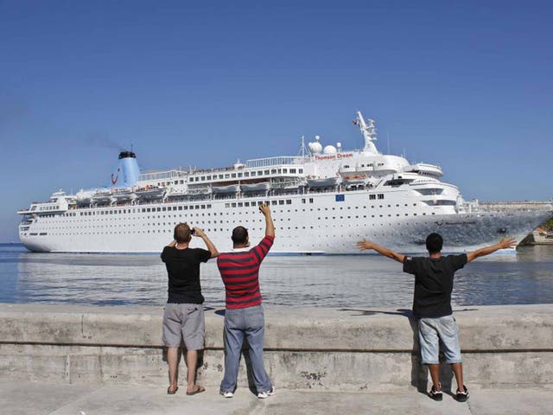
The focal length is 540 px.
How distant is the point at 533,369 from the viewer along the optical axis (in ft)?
13.1

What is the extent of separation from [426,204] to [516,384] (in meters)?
40.4

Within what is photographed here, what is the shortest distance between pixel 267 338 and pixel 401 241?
134 ft

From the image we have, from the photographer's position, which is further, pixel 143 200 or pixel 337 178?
pixel 143 200

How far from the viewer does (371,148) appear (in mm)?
50656

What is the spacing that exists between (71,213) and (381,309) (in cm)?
6759

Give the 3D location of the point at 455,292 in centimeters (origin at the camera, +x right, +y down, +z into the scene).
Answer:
(609, 289, 1831)

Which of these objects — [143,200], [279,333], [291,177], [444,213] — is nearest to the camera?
[279,333]

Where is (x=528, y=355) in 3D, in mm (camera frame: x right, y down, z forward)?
(1872, 1101, 4004)

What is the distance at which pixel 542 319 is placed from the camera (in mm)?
3984

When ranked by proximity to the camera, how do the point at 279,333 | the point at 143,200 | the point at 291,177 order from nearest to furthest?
1. the point at 279,333
2. the point at 291,177
3. the point at 143,200

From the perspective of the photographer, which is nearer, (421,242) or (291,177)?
(421,242)

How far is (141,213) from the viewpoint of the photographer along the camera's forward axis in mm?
60406

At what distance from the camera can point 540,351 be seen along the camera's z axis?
3996 mm

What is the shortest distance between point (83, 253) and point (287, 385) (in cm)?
6637

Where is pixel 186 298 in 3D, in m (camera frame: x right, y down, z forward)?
(-0.72, 0.73, 4.30)

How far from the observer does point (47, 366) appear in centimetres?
444

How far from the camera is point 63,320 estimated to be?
443 centimetres

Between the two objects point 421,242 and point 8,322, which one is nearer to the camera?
point 8,322

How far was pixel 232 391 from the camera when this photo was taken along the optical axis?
4.07m

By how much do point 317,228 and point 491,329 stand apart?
142 feet

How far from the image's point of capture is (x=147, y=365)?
434 centimetres

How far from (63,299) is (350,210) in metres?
31.5
